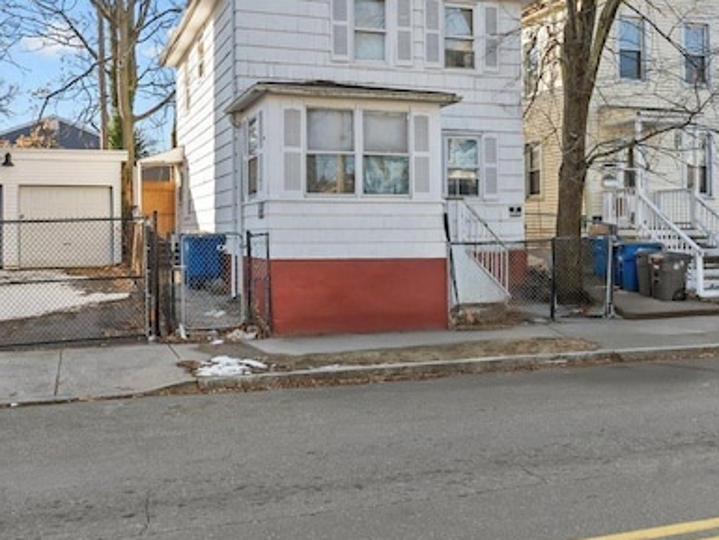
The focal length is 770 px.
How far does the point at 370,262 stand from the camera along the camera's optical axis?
39.1ft

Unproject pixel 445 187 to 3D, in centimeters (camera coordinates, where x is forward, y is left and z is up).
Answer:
(1587, -177, 170)

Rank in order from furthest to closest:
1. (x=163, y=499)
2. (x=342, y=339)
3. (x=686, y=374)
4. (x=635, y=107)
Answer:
1. (x=635, y=107)
2. (x=342, y=339)
3. (x=686, y=374)
4. (x=163, y=499)

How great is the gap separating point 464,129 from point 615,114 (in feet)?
18.0

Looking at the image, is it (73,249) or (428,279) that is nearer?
(428,279)

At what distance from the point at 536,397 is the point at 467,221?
8.01 m

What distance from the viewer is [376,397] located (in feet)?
26.5

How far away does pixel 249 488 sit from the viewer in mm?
5092

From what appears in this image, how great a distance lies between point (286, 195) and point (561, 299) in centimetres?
602

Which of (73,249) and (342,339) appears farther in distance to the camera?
(73,249)

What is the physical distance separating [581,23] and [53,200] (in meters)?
14.4

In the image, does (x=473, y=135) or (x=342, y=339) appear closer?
(x=342, y=339)

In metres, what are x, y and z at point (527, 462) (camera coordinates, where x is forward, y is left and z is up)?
(5.60, -1.20, -1.37)

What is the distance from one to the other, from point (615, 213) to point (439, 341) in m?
9.47

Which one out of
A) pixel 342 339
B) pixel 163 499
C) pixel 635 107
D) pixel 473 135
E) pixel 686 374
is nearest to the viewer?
pixel 163 499

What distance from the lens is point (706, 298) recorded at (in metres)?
15.3

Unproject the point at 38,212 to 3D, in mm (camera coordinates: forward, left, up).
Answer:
(20634, 8739, 1577)

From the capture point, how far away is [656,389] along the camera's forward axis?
27.1 ft

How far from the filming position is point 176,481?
527 cm

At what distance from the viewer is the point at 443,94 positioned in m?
12.0

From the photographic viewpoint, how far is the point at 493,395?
26.5ft

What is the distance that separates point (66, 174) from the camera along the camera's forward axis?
20.7 metres

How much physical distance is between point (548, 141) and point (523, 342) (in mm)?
10069
